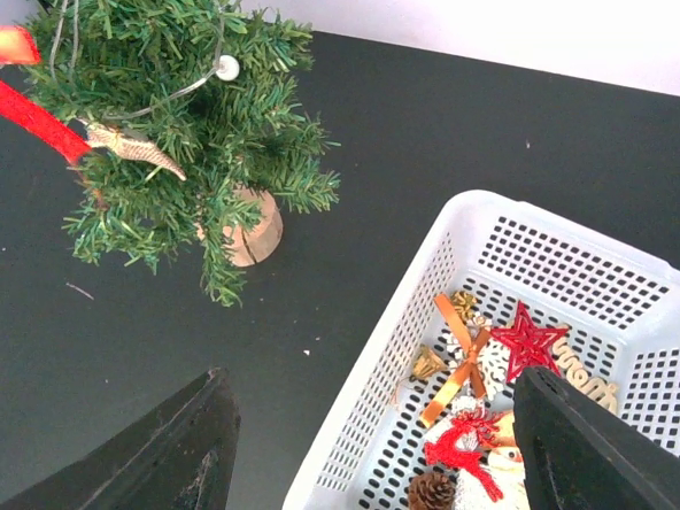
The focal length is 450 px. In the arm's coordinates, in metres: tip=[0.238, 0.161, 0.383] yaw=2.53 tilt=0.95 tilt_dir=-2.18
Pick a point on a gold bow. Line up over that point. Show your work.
Gold bow: at (468, 360)
Where the gripper would land: (374, 457)
Offset right in the image ~ 0.091 m
Offset up in the image ~ 0.086 m
Image right, in the arm's axes = (cos(yaw), sin(yaw)) = (cos(2.53), sin(2.53)) = (-0.819, 0.574)
Image up, in the arm's axes = (-sin(yaw), cos(yaw)) = (-0.574, -0.819)
Move = offset right * image right + offset up * image up = 0.091 * (-0.819, 0.574) + 0.086 * (-0.574, -0.819) = (-0.124, -0.018) m
Goal = tip + move = (0.238, 0.161) + (-0.124, -0.018) = (0.114, 0.143) m
Length of the move = sqrt((-0.124)**2 + (-0.018)**2) = 0.125 m
Lined up before moving (within 0.02 m)? 0.125 >= 0.02, so no
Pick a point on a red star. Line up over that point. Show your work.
Red star: at (530, 340)
Where the gripper would land: (374, 457)
Offset right in the image ~ 0.160 m
Offset up in the image ~ 0.110 m
Image right, in the arm's axes = (cos(yaw), sin(yaw)) = (cos(2.53), sin(2.53)) = (-0.819, 0.574)
Image up, in the arm's axes = (-sin(yaw), cos(yaw)) = (-0.574, -0.819)
Move = offset right * image right + offset up * image up = 0.160 * (-0.819, 0.574) + 0.110 * (-0.574, -0.819) = (-0.194, 0.002) m
Goal = tip + move = (0.238, 0.161) + (-0.194, 0.002) = (0.044, 0.163) m
Length of the move = sqrt((-0.194)**2 + 0.002**2) = 0.194 m
Lined up before moving (within 0.02 m)? 0.194 >= 0.02, so no
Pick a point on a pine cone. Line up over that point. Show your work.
Pine cone: at (431, 491)
Where the gripper would land: (374, 457)
Offset right in the image ~ 0.048 m
Offset up in the image ~ -0.026 m
Image right, in the arm's axes = (cos(yaw), sin(yaw)) = (cos(2.53), sin(2.53)) = (-0.819, 0.574)
Image up, in the arm's axes = (-sin(yaw), cos(yaw)) = (-0.574, -0.819)
Move = offset right * image right + offset up * image up = 0.048 * (-0.819, 0.574) + (-0.026) * (-0.574, -0.819) = (-0.024, 0.049) m
Goal = tip + move = (0.238, 0.161) + (-0.024, 0.049) = (0.214, 0.210) m
Length of the move = sqrt((-0.024)**2 + 0.049**2) = 0.055 m
Lined up before moving (within 0.02 m)? 0.055 >= 0.02, so no
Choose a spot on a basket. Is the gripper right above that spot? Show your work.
Basket: at (551, 217)
Where the gripper would land: (374, 457)
Offset right in the image ~ 0.166 m
Offset up in the image ~ 0.200 m
Image right, in the arm's axes = (cos(yaw), sin(yaw)) = (cos(2.53), sin(2.53)) = (-0.819, 0.574)
Image up, in the arm's axes = (-sin(yaw), cos(yaw)) = (-0.574, -0.819)
Move = offset right * image right + offset up * image up = 0.166 * (-0.819, 0.574) + 0.200 * (-0.574, -0.819) = (-0.251, -0.069) m
Goal = tip + move = (0.238, 0.161) + (-0.251, -0.069) = (-0.013, 0.092) m
Length of the move = sqrt((-0.251)**2 + (-0.069)**2) = 0.260 m
Lined up (within 0.02 m)? 0.260 >= 0.02, so no
